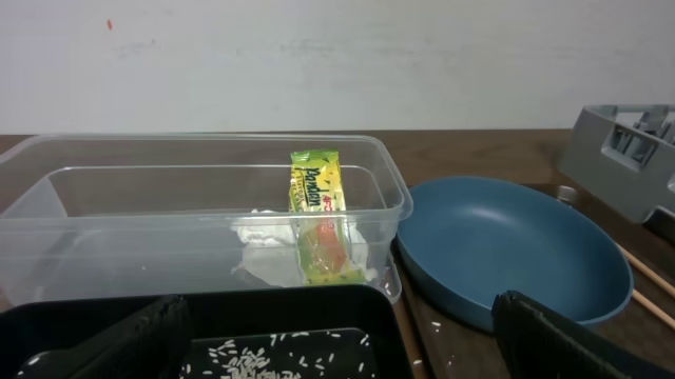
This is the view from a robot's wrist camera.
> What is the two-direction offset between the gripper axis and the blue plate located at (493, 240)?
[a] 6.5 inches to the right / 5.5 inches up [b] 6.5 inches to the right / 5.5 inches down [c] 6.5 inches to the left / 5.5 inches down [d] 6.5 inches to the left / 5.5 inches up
[b]
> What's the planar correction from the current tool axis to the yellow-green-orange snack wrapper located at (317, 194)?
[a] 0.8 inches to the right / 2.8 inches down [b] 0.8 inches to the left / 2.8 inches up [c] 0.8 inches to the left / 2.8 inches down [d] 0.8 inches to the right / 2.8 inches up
[c]
